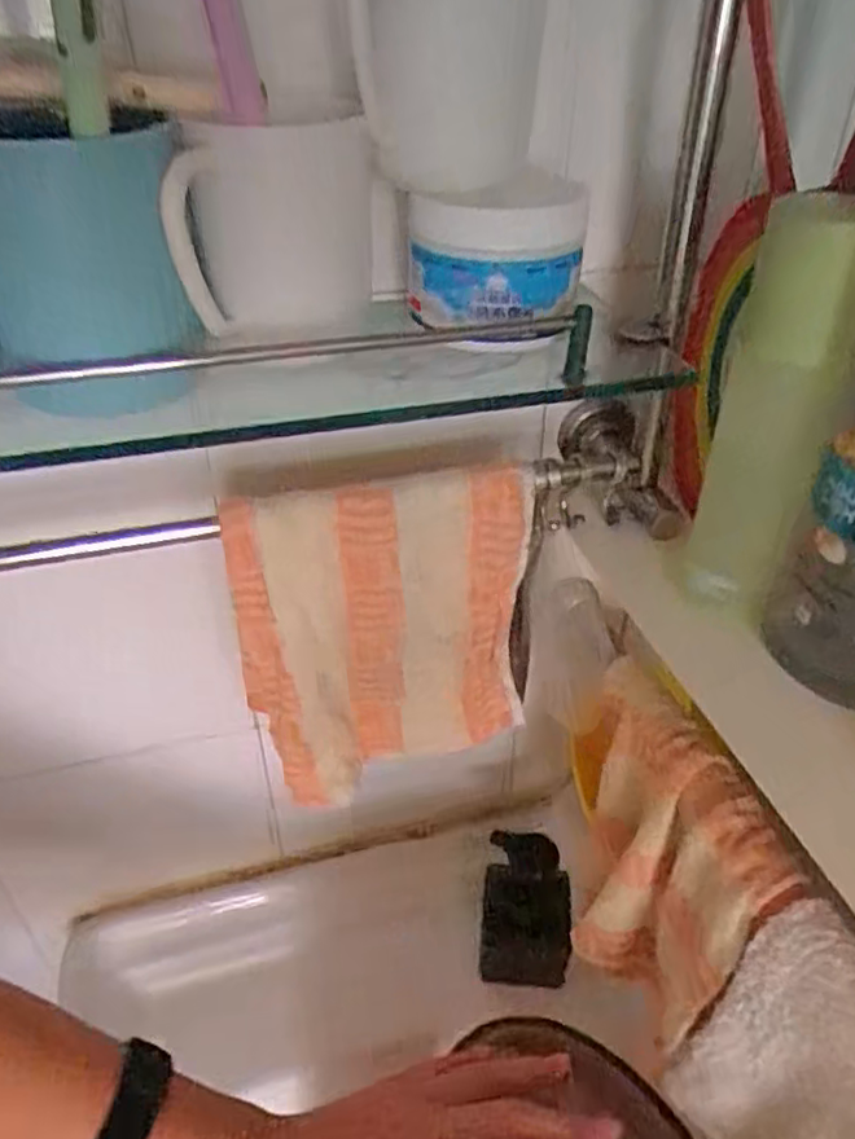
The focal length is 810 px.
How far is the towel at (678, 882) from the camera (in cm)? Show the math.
Edges: (606, 669), (796, 902)
Actual size: about 16.9 cm
Size in pixels = sqrt((796 - 606)^2 + (902 - 669)^2) = 301 px
Distance from the camera = focal length * actual size / size in pixels = 810 * 16.9 / 301 = 45.5 cm
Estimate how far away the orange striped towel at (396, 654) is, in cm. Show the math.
Edges: (339, 487), (339, 803)
Actual size: about 18.0 cm
Size in pixels = 803 - 487 = 316 px
Distance from the camera = focal length * actual size / size in pixels = 810 * 18.0 / 316 = 46.1 cm
